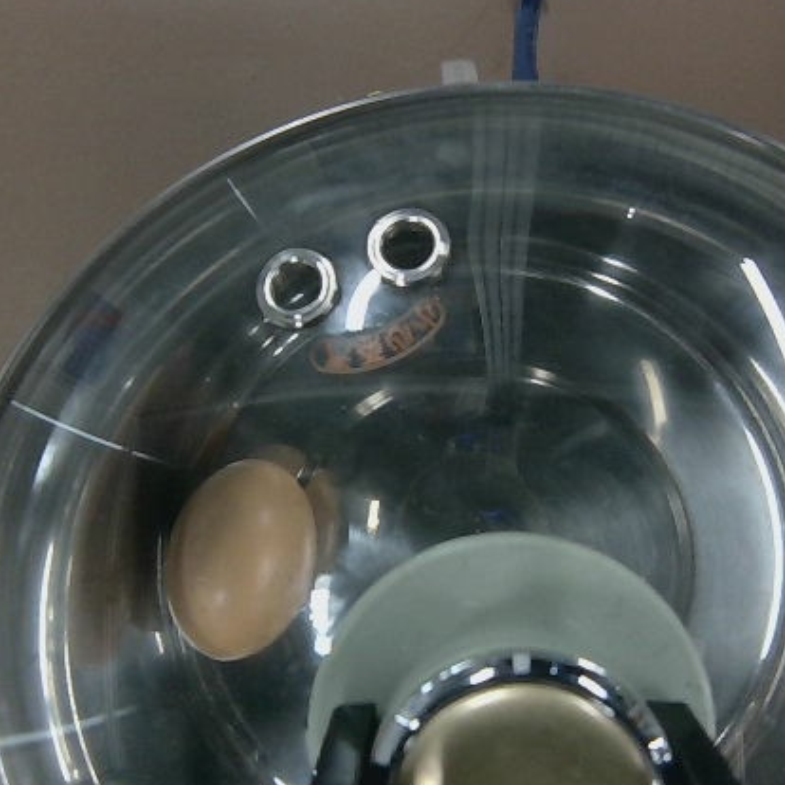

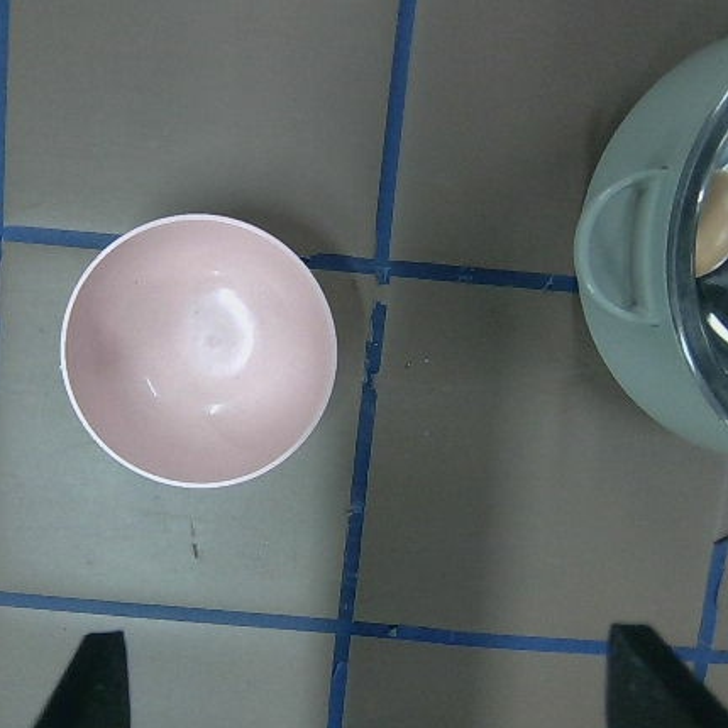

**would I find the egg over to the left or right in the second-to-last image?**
left

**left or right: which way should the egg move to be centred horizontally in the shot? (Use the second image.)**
left

